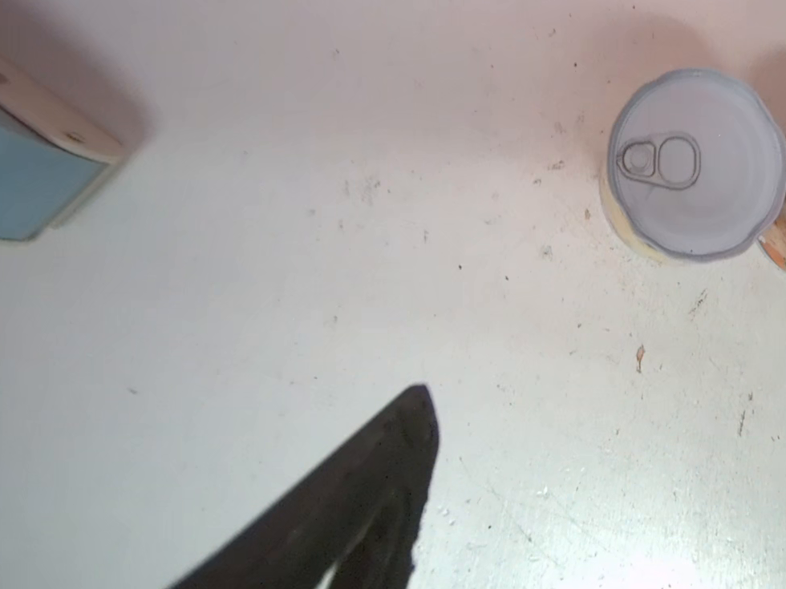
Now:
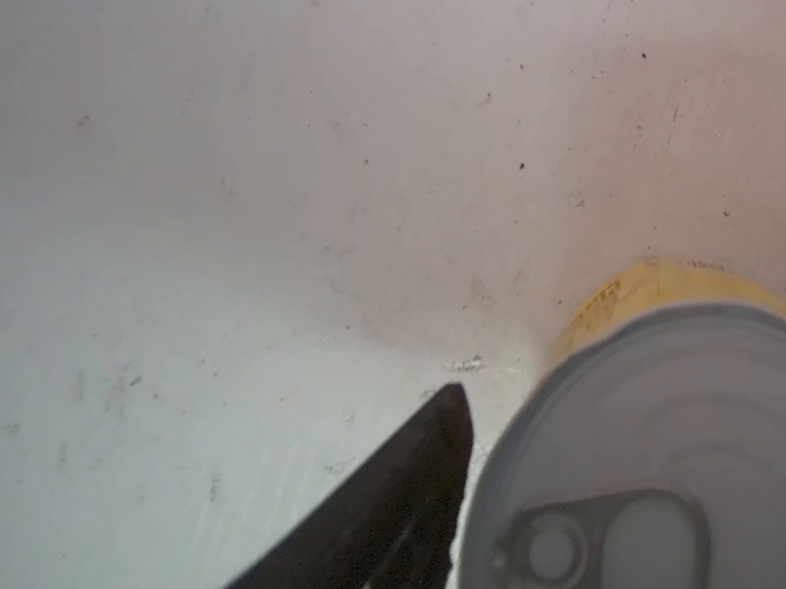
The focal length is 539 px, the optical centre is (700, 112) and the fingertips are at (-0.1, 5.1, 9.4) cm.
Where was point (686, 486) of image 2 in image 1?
[689, 133]
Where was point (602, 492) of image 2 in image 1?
[656, 137]
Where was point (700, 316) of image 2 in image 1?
[686, 74]
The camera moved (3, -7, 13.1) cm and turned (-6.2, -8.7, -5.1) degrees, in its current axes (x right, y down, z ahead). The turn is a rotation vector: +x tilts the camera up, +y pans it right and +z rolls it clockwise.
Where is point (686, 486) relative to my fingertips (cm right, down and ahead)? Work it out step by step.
Match in image 1: (689, 133)
Lens distortion: small
Without the rotation = (689, 133) rotated by (6.2, 8.7, 5.1) degrees = (772, 77)
Disparity in y = 77 − 486 = -409 px
Pixels from centre = 77 − 112 = -35 px
Depth = (focal length × move down − pixels from centre × move ahead) / disparity = (539 × (-7) − (-35) × 13.1) / (-409) = (-3773 − (-458.5)) / (-409) = -3314.5 / (-409) = 8.1 cm
Right of the camera ≈ -0.2 cm
Down from the camera ≈ 5.3 cm
Offset = (right, down, depth) − fingertips = (-0.2, 5.3, 8.1) − (-0.1, 5.1, 9.4) = (-0.1, 0.2, -1.3) cm
Between the fingers? yes
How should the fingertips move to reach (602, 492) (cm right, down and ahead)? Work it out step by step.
Match in image 1: (656, 137)
Lens distortion: small
Without the rotation = (656, 137) rotated by (6.2, 8.7, 5.1) degrees = (739, 78)
Disparity in y = 78 − 492 = -414 px
Pixels from centre = 78 − 112 = -34 px
Depth = (focal length × move down − pixels from centre × move ahead) / disparity = (539 × (-7) − (-34) × 13.1) / (-414) = (-3773 − (-445.4)) / (-414) = -3327.6 / (-414) = 8.0 cm
Right of the camera ≈ -1.5 cm
Down from the camera ≈ 5.3 cm
Offset = (right, down, depth) − fingertips = (-1.5, 5.3, 8.0) − (-0.1, 5.1, 9.4) = (-1.4, 0.2, -1.4) cm
Between the fingers? yes
